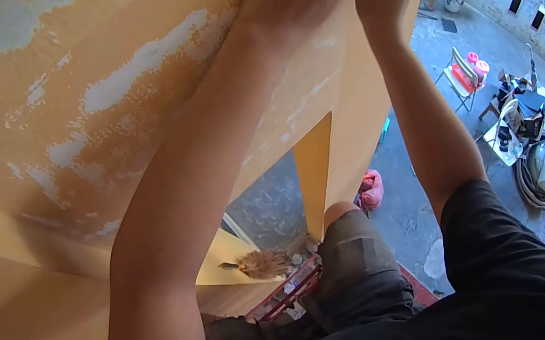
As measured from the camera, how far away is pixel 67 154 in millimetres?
198

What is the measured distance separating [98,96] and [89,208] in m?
0.137

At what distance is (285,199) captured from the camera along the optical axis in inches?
107.81

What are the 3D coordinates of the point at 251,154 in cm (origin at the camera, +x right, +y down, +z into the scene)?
(-3.1, -2.4, 42.6)

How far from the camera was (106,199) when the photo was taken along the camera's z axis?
0.883 feet

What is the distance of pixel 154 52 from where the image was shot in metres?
0.196

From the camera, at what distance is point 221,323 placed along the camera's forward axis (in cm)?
65.9

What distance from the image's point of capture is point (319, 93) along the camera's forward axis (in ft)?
1.455

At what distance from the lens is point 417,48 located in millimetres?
3218

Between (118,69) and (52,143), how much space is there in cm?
8.3

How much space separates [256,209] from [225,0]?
2593mm

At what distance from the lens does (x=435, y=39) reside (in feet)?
10.774

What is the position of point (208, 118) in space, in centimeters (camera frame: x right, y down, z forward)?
(-4.9, -3.9, 21.7)

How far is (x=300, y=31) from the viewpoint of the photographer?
0.226 meters

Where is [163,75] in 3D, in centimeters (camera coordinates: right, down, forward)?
(-9.0, -7.6, 21.8)
